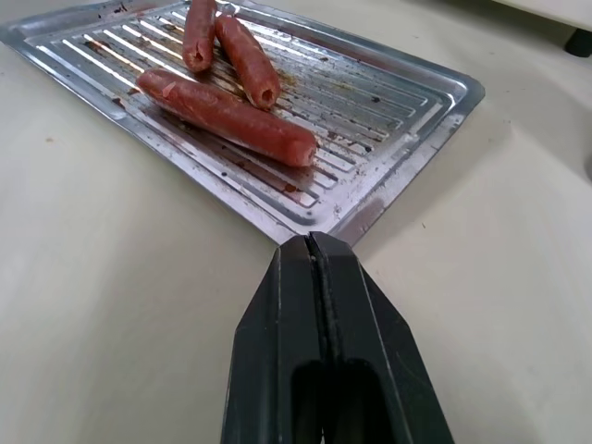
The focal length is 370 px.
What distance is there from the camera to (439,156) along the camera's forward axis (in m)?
0.170

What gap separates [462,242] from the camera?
134 mm

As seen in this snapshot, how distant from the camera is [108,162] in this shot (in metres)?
0.163

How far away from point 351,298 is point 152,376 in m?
0.068

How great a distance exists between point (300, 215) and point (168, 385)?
0.071 meters

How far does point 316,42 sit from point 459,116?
0.353ft

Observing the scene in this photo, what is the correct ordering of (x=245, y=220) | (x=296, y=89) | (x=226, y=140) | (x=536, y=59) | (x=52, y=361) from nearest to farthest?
(x=52, y=361) → (x=245, y=220) → (x=226, y=140) → (x=296, y=89) → (x=536, y=59)

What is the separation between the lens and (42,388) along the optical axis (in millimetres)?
98

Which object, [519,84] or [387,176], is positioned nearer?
[387,176]

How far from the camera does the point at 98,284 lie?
0.121m

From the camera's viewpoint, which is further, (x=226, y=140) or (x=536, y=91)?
(x=536, y=91)

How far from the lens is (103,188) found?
15.2 centimetres

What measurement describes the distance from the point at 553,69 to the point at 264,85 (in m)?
0.204

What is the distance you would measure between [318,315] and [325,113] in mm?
144

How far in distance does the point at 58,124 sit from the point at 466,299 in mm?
198

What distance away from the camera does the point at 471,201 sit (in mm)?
150

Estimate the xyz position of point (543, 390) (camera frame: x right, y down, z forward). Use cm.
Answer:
(7.0, 4.8, 10.0)

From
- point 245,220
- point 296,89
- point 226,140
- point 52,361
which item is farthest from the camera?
point 296,89

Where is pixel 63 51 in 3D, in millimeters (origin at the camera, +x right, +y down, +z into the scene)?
(-138, -102, 219)

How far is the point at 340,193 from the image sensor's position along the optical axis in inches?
5.77

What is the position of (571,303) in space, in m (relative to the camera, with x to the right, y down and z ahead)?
(0.092, 0.028, 0.119)

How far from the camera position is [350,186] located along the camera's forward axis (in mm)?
149

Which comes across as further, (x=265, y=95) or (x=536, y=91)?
(x=536, y=91)
